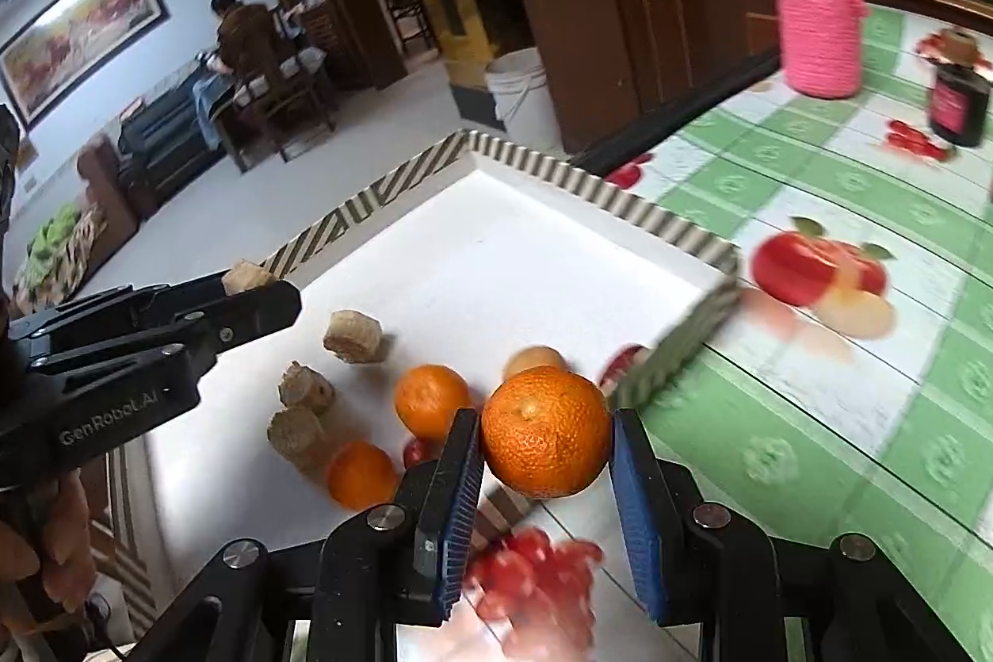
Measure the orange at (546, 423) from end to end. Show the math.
Physical size ≈ 3.1 cm
Endpoints: (546, 366), (546, 497)
Size in the image = 497 - 366 = 131 px
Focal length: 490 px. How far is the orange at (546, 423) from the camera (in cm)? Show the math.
Depth = focal length · physical size / size in the image = 490 · 3.1 / 131 = 11.6 cm
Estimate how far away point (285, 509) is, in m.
0.20
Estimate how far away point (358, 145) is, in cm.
257.7
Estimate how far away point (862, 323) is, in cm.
20.5
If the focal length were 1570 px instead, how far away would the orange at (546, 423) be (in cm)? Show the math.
Depth = focal length · physical size / size in the image = 1570 · 3.1 / 131 = 37.2 cm
